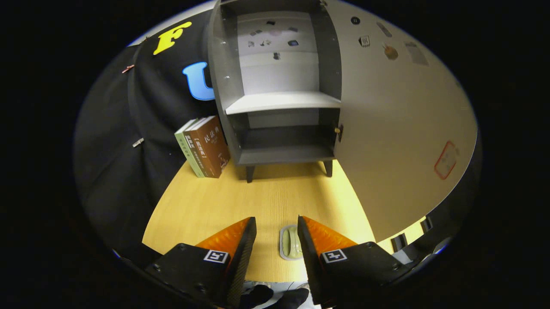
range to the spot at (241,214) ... 410 millimetres
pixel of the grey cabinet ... (282,102)
